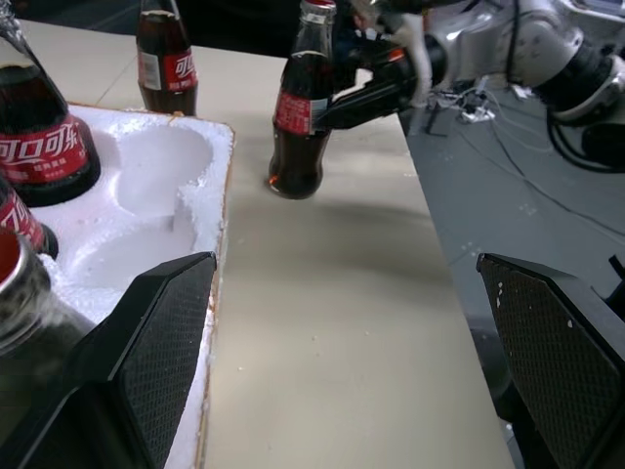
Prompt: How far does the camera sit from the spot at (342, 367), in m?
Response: About 0.270 m

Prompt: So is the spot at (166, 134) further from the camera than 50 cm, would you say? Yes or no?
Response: No

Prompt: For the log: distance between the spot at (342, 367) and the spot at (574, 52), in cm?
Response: About 29.7 cm

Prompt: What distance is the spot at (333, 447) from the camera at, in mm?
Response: About 233 mm

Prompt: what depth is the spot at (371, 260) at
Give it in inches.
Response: About 13.7 in

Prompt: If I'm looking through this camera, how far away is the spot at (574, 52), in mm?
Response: About 293 mm

